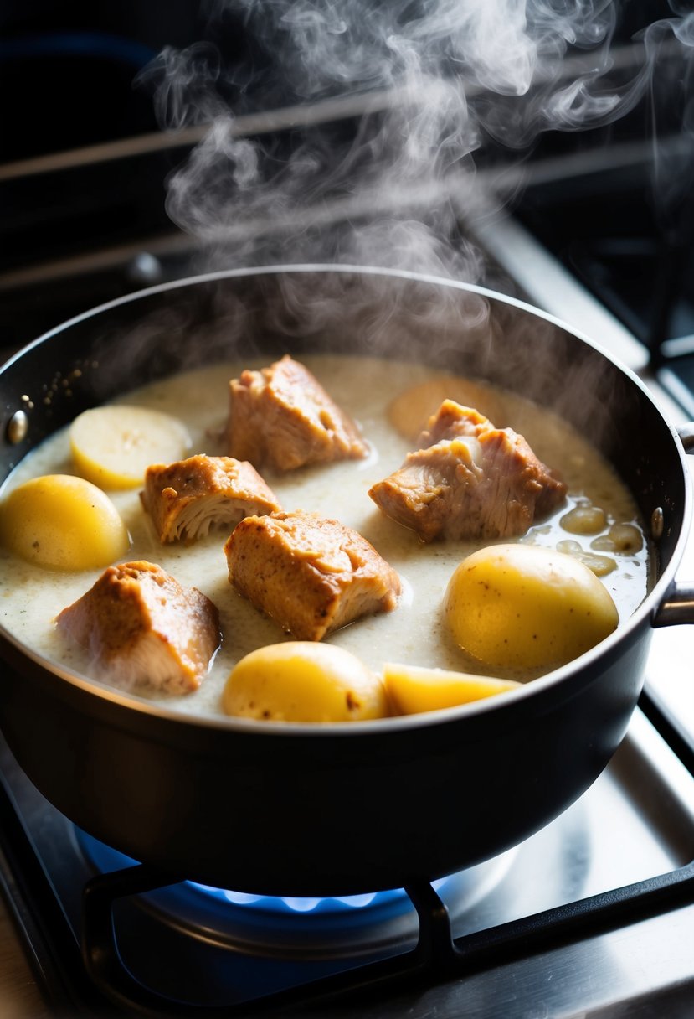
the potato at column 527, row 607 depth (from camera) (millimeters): 540
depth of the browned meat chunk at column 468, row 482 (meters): 0.609
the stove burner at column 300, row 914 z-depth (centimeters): 54.4
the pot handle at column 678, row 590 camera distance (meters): 0.502
